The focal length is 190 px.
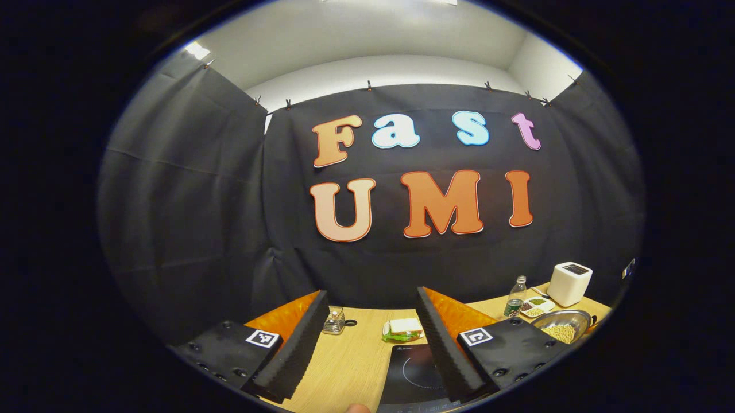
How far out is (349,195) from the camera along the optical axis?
80.3 centimetres

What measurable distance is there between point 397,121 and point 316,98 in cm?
56.4

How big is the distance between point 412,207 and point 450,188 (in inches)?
7.50

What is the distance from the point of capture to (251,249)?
0.666m

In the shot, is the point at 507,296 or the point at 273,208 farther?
the point at 273,208

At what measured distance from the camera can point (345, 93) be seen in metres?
0.864

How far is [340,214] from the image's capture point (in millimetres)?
808

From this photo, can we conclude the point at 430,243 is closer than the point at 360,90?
Yes

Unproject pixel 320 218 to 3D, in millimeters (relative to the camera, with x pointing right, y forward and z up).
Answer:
(-222, 828, -46)

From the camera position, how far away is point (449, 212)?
70.9 centimetres

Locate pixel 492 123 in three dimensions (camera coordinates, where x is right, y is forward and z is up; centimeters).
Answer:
(64.0, 68.5, 50.7)

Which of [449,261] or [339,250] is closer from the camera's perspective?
[449,261]

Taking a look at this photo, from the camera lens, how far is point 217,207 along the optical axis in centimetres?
51.7

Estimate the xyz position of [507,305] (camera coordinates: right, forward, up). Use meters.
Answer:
(0.447, 0.382, -0.348)

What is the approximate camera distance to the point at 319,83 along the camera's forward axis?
37.68 inches

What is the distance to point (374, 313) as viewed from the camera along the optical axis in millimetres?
651

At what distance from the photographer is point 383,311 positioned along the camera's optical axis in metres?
0.660

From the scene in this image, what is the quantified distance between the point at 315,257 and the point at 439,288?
59.8cm

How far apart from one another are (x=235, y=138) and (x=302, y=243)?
66.5 cm

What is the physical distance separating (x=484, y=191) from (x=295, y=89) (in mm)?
1443

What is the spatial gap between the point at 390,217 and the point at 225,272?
714mm
